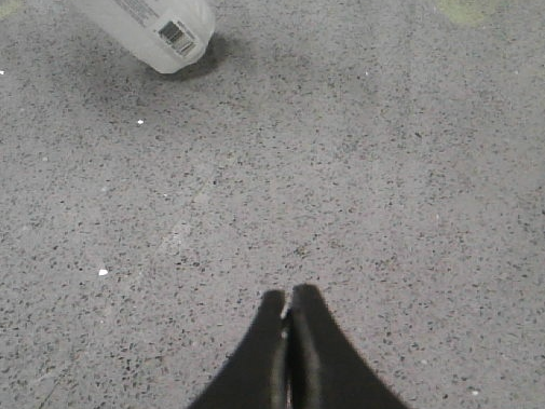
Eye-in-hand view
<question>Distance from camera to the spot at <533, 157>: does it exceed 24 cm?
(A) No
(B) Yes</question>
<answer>B</answer>
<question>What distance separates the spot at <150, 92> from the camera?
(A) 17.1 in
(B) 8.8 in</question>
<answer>A</answer>
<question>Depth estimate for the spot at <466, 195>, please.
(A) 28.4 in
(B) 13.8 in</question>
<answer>B</answer>
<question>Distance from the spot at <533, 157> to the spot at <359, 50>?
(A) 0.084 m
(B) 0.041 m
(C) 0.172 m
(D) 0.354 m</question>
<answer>C</answer>
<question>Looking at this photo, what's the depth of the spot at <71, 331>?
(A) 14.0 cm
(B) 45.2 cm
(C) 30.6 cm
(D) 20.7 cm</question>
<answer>C</answer>
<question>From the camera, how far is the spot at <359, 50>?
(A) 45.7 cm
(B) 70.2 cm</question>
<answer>A</answer>
